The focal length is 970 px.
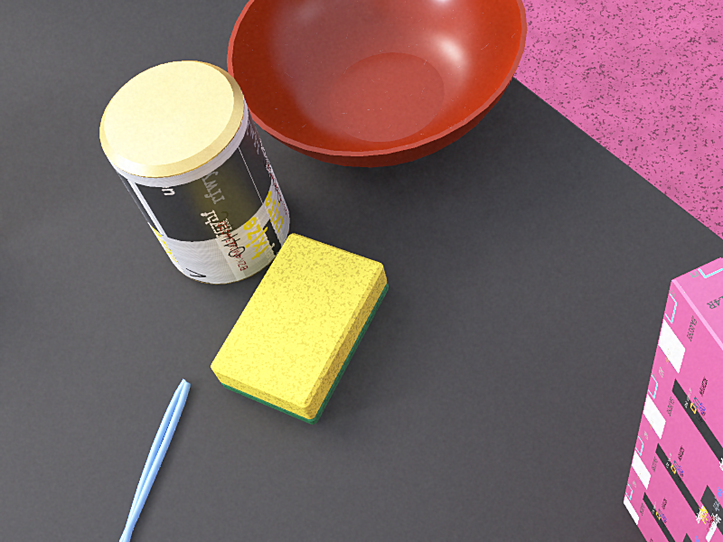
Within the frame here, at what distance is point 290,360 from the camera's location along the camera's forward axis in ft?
1.613

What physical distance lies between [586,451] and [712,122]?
4.211ft

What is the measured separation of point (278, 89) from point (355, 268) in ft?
0.474

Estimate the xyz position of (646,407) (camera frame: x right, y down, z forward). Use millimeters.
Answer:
(104, 50, 356)

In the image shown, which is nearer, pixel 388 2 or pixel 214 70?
pixel 214 70

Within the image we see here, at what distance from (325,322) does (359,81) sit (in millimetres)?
184

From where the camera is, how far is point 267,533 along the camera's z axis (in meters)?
0.473

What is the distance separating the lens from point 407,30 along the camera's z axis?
62.0 centimetres

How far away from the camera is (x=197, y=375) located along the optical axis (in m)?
0.525

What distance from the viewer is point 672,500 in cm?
37.5

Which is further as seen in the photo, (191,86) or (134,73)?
(134,73)

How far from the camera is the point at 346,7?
2.036 feet

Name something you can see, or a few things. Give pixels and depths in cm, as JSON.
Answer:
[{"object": "can", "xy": [197, 170], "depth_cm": 46.3}, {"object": "sponge", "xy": [302, 327], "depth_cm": 50.1}]

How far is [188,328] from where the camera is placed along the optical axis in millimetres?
541

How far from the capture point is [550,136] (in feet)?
1.868

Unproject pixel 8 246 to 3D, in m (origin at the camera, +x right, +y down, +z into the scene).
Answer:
(-0.215, -0.015, 0.592)

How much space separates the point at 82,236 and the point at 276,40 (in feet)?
0.557

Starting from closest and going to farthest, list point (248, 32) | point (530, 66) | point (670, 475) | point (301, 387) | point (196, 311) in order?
point (670, 475)
point (301, 387)
point (196, 311)
point (248, 32)
point (530, 66)
